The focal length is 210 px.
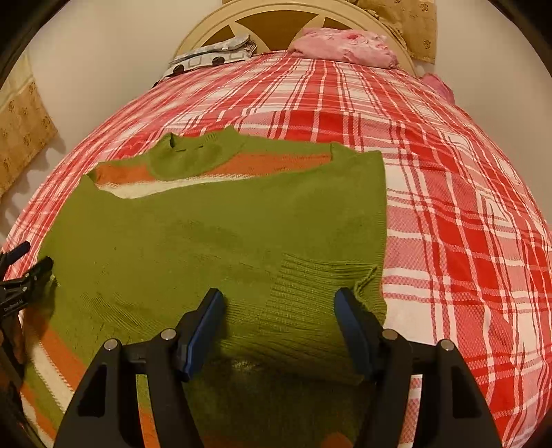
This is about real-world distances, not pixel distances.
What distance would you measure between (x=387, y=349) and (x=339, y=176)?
0.143 meters

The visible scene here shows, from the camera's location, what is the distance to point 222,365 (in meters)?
0.098

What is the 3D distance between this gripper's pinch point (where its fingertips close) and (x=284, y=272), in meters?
0.017

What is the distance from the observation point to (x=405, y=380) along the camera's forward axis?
47 millimetres

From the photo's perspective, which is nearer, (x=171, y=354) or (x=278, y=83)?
(x=171, y=354)

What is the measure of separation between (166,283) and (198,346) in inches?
2.81

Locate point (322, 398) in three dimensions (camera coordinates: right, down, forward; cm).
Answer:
(2.3, 8.4, 8.5)

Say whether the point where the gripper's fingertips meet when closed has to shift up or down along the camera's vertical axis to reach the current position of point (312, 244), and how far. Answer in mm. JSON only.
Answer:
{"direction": "up", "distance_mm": 32}

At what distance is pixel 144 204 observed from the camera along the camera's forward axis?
18.1cm

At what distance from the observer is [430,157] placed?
202mm

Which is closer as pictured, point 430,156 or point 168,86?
point 430,156

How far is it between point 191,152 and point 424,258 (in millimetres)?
275

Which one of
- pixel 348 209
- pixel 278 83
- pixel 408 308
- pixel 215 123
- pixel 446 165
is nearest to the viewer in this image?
pixel 408 308

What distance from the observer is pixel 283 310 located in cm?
11.3

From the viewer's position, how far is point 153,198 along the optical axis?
0.185 m

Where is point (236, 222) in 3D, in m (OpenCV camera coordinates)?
(-0.030, -0.012, 0.154)

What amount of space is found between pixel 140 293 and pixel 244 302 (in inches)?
3.07

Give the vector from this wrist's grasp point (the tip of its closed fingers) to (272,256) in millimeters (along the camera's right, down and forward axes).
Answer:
(-5, -25, 5)

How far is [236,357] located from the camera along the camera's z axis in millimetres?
100

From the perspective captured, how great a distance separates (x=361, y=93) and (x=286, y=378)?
52.1 cm

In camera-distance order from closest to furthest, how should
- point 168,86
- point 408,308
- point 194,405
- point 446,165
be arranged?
1. point 194,405
2. point 408,308
3. point 446,165
4. point 168,86

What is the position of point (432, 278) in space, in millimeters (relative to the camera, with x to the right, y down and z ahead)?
(115, 30, 125)

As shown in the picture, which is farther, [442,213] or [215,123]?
[215,123]

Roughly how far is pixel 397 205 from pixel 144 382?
0.240 m

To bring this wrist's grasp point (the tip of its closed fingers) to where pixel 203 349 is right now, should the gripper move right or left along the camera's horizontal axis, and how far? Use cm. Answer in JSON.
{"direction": "left", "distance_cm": 3.3}

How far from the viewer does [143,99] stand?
636 mm

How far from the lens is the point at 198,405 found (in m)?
0.083
